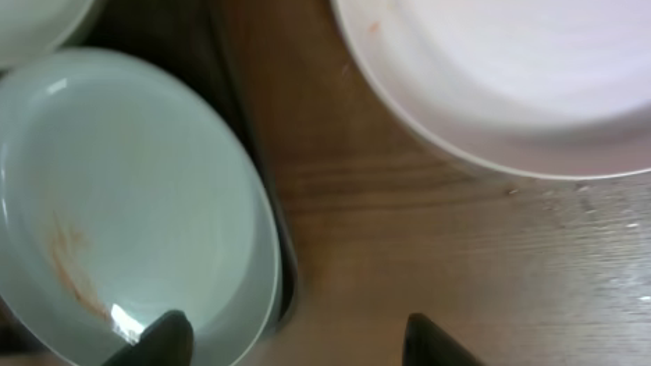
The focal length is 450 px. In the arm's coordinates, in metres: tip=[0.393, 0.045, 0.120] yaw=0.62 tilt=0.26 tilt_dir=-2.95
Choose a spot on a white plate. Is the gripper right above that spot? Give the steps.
White plate: pixel (534, 32)
Going straight down, the gripper lands at: (360, 160)
Gap right in the picture: about 0.065 m
Gap up in the picture: about 0.060 m
Picture right, in the arm's axes = (cos(yaw), sin(yaw)) = (cos(0.62), sin(0.62)) = (0.814, 0.581)
Picture up, in the arm's axes = (-sin(yaw), cos(yaw)) = (-0.581, 0.814)
Move = gap right * picture right + gap up * picture up = 0.065 * (0.814, 0.581) + 0.060 * (-0.581, 0.814) = (0.018, 0.087) m
Goal = tip + move = (0.393, 0.045) + (0.018, 0.087) = (0.411, 0.132) m
Length of the move = sqrt(0.018^2 + 0.087^2) = 0.089 m
Lined up (within 0.02 m)? 0.089 >= 0.02, so no
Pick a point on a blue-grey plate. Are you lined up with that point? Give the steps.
Blue-grey plate: pixel (117, 206)
Going straight down, the gripper lands at: (360, 160)
Gap right in the picture: about -0.136 m
Gap up in the picture: about -0.038 m
Picture right, in the arm's axes = (cos(yaw), sin(yaw)) = (cos(0.62), sin(0.62)) = (0.814, 0.581)
Picture up, in the arm's axes = (-sin(yaw), cos(yaw)) = (-0.581, 0.814)
Move = gap right * picture right + gap up * picture up = -0.136 * (0.814, 0.581) + (-0.038) * (-0.581, 0.814) = (-0.089, -0.110) m
Goal = tip + move = (0.393, 0.045) + (-0.089, -0.110) = (0.304, -0.065) m
Length of the move = sqrt((-0.089)^2 + (-0.110)^2) = 0.141 m
Lined up (within 0.02 m)? 0.141 >= 0.02, so no
